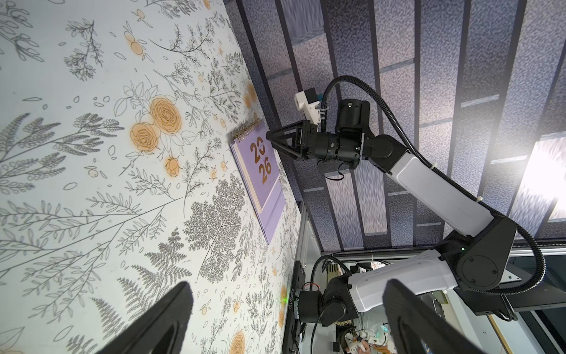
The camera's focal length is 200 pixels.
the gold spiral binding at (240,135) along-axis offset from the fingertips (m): 0.283
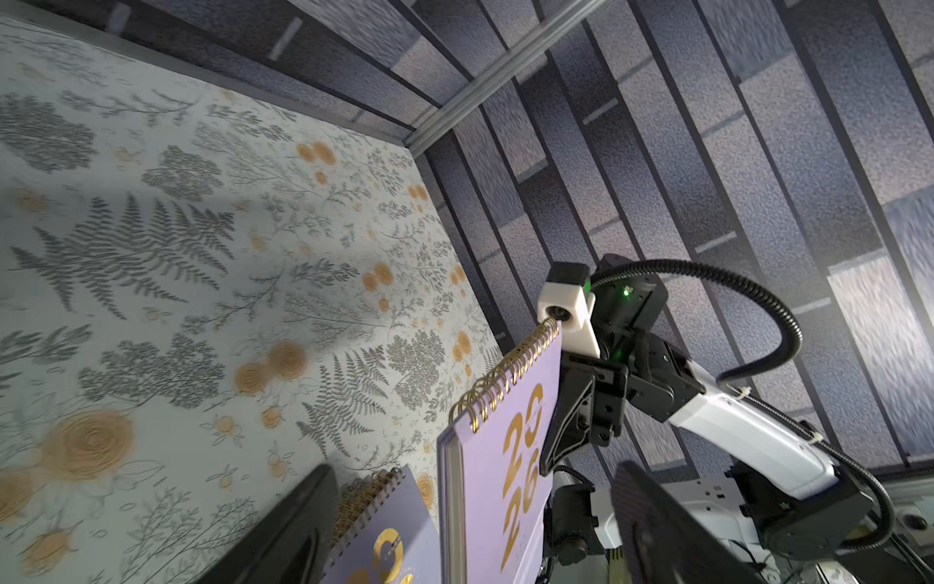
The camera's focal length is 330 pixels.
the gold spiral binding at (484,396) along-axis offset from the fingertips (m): 0.046
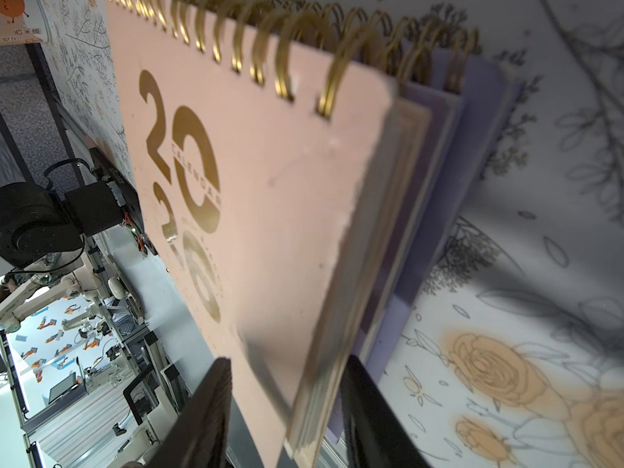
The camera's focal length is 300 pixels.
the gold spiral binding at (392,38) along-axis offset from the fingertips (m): 0.037
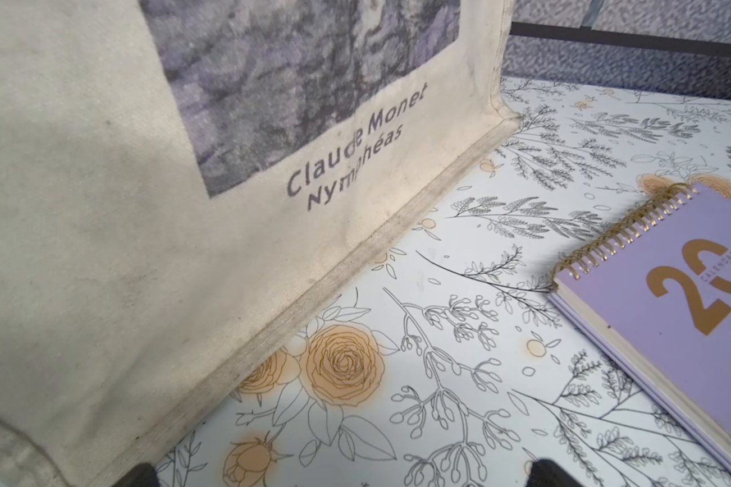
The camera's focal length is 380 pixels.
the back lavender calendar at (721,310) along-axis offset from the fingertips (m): 0.102
